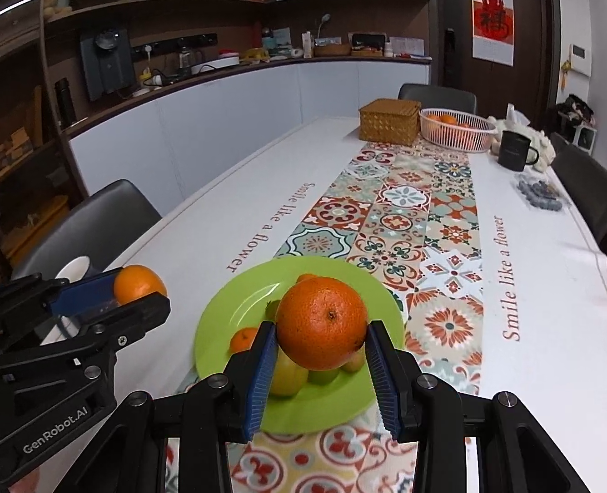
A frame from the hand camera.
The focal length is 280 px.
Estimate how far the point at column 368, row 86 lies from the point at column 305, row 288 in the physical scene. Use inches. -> 72.5 in.
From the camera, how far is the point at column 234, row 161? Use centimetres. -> 138.6 cm.
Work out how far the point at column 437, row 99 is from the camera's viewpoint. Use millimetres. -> 989 mm.
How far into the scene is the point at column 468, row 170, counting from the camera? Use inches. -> 22.6 in.
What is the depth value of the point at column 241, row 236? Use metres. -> 0.448 m.
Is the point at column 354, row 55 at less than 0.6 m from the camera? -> No.
